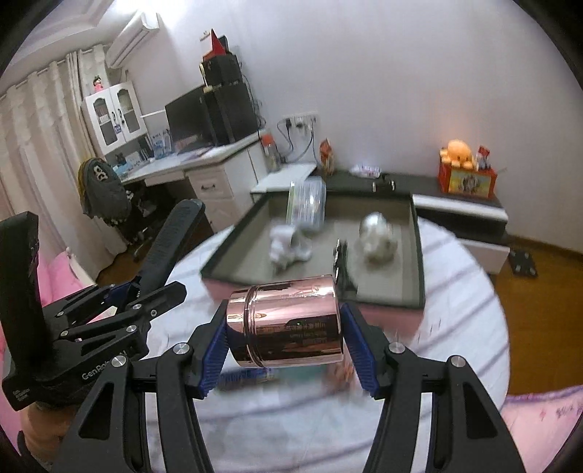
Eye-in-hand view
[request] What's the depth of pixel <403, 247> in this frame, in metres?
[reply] 0.313
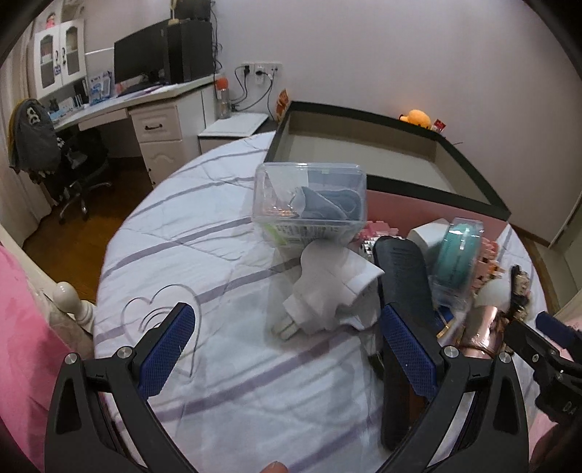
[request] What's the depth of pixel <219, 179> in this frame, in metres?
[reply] 0.244
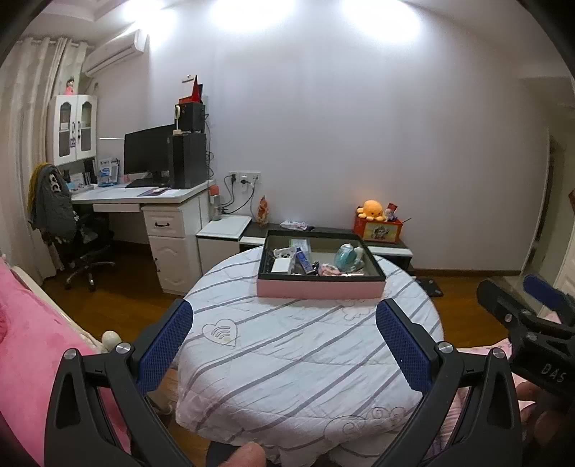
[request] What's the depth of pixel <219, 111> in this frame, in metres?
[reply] 1.418
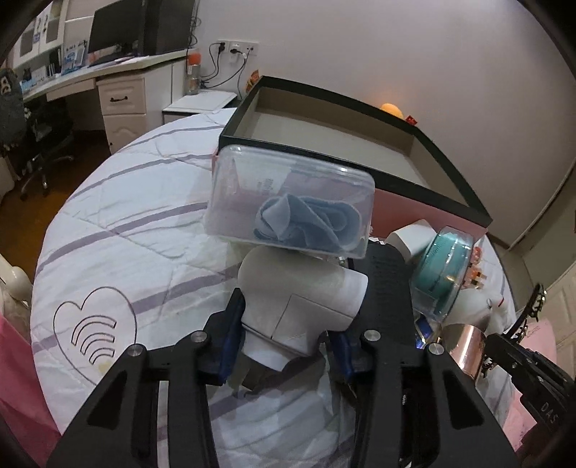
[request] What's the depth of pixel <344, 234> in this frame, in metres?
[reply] 0.068
